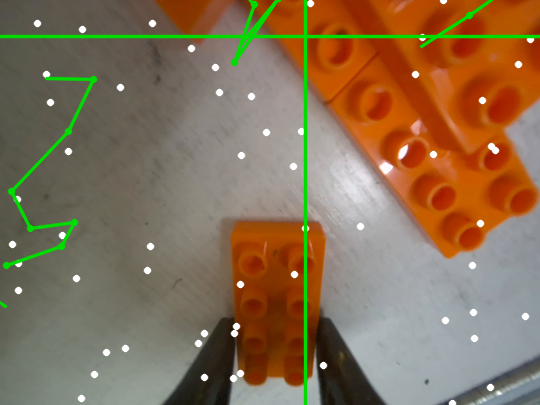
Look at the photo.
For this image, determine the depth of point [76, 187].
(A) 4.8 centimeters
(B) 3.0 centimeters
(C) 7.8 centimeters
(C)
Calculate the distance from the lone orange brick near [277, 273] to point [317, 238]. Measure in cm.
1.8 centimeters.
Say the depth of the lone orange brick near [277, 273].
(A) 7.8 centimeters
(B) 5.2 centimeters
(A)
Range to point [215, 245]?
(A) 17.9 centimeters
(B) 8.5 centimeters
(B)
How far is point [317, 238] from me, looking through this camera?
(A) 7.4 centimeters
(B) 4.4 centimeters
(A)
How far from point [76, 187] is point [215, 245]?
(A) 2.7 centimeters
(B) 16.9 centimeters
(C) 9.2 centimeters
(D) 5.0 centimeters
(D)
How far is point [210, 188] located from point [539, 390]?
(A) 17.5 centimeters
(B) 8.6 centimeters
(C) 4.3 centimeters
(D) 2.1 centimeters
(A)
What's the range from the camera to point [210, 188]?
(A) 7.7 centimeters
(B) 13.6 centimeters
(A)
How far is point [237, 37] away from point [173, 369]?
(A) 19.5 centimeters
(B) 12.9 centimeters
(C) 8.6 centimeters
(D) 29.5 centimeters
(B)
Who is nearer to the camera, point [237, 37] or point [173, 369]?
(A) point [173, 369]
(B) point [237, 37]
(B)
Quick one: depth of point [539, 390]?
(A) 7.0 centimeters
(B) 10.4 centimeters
(B)
